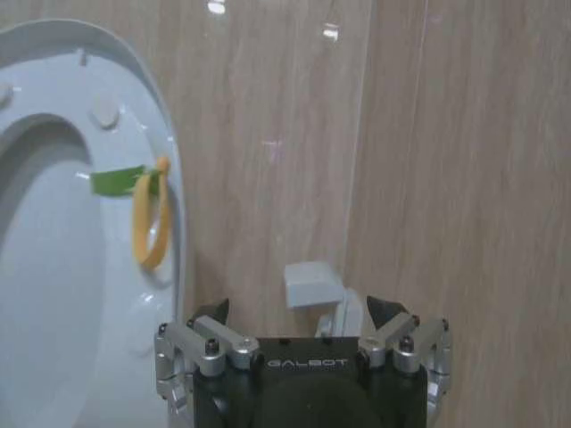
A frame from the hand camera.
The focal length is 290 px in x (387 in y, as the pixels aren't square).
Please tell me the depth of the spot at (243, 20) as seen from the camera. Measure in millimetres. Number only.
629
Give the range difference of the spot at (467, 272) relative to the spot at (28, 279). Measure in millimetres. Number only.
-94
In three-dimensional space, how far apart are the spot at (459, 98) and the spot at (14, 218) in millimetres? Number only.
567
